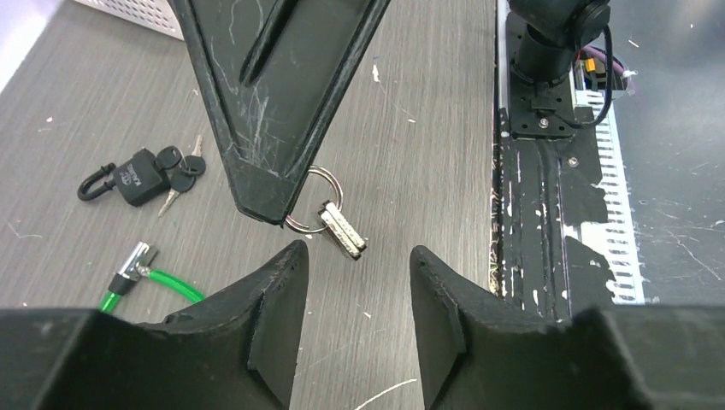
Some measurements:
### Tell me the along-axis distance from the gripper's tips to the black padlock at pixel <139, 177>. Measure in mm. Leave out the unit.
216

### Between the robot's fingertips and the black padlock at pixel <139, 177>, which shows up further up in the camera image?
the black padlock at pixel <139, 177>

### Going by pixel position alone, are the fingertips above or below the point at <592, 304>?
above

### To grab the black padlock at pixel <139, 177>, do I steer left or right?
left

